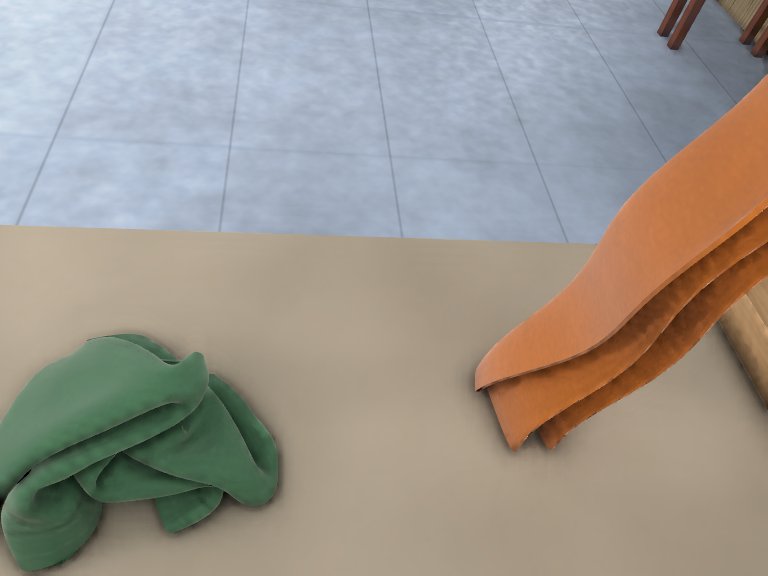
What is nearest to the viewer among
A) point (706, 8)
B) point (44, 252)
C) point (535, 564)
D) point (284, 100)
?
point (535, 564)

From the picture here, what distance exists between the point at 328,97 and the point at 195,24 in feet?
2.56

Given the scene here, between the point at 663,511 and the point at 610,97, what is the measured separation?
2.53 metres

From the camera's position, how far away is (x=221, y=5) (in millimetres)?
2783

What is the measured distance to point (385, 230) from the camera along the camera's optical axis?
6.452 ft

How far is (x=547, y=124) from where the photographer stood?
8.255ft

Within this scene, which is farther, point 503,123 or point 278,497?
point 503,123

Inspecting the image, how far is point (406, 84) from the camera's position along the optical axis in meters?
2.56

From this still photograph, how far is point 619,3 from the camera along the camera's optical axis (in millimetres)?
3450

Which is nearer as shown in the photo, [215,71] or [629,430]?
[629,430]

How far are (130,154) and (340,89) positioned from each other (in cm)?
91.2

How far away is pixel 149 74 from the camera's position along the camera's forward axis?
2348mm

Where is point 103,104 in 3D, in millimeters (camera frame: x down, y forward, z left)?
(-695, 2186, 1062)

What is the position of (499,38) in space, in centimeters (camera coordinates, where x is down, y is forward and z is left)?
(-127.9, 296.0, -59.2)

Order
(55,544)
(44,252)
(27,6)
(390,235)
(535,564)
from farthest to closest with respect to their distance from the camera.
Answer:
(27,6) → (390,235) → (44,252) → (535,564) → (55,544)

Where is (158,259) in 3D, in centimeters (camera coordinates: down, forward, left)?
(-3.6, 73.9, 28.9)

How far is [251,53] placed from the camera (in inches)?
100.44

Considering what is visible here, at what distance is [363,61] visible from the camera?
263.7 centimetres

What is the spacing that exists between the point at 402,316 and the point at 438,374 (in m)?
0.09

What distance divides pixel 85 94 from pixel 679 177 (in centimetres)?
232.0

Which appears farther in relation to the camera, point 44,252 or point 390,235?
point 390,235

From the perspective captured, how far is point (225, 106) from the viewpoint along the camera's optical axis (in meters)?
2.28

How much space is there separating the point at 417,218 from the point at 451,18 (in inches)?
61.31
